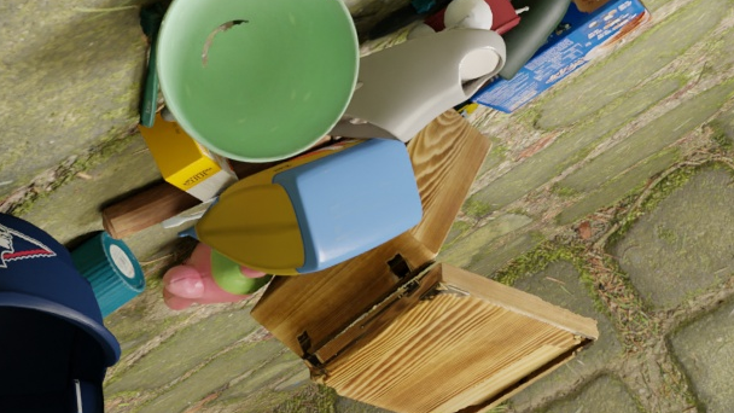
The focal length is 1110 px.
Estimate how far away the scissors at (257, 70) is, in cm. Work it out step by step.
Edge pixels: (156, 69), (359, 69)
True span across the line of sight ~ 17.7 cm
Span in the image = 359 - 156 = 203 px
Distance = focal length * true span / span in the image = 1110 * 17.7 / 203 = 96.8 cm
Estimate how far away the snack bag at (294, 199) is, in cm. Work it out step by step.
Edge pixels: (200, 241), (413, 167)
True span across the line of sight ~ 22.6 cm
Span in the image = sqrt((413 - 200)**2 + (241 - 167)**2) = 225 px
Distance = focal length * true span / span in the image = 1110 * 22.6 / 225 = 111.5 cm
